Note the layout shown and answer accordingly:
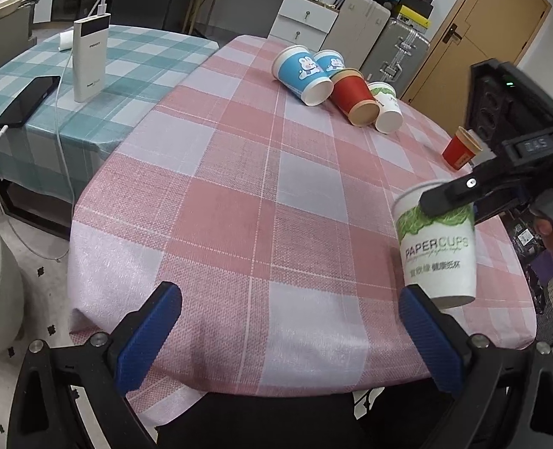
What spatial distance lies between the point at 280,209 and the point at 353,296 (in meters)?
0.095

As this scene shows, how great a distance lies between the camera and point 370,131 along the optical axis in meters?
0.408

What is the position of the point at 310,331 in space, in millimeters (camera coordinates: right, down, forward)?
(22, 74, 166)

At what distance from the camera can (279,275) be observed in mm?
186

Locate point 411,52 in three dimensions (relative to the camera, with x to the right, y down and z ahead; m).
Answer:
(0.891, -1.142, 1.291)

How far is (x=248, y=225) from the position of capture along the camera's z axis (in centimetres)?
20.2

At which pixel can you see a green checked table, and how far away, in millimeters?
(135, 65), 449 millimeters

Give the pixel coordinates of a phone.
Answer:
(29, 99)

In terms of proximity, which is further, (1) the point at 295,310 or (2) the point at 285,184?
(2) the point at 285,184

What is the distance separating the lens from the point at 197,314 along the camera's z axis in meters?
0.148

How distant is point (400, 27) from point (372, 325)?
1825 mm

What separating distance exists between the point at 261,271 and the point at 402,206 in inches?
4.91

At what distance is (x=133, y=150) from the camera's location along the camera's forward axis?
0.202 m

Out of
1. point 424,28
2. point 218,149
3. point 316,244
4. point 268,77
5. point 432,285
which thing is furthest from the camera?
point 424,28

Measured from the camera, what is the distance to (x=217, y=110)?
28.2 centimetres

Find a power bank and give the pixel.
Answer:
(91, 56)

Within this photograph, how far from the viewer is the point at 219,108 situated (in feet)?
0.936

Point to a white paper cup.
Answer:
[439, 251]

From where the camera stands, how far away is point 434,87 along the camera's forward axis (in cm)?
190.7

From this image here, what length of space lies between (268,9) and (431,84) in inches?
64.01

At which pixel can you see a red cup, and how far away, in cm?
(462,148), 43.1 cm

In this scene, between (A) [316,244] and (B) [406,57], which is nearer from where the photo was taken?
(A) [316,244]

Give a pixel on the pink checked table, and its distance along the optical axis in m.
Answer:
(254,196), 0.222 m
